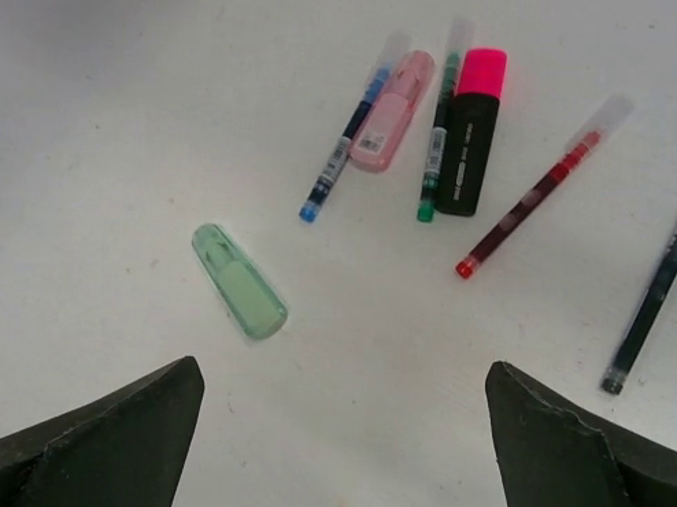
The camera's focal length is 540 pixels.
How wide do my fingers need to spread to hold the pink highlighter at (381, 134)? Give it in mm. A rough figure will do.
24 mm.
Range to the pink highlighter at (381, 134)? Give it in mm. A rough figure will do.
326 mm.
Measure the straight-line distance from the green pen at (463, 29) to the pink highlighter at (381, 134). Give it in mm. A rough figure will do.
97 mm.
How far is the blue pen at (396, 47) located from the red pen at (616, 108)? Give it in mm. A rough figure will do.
145 mm.
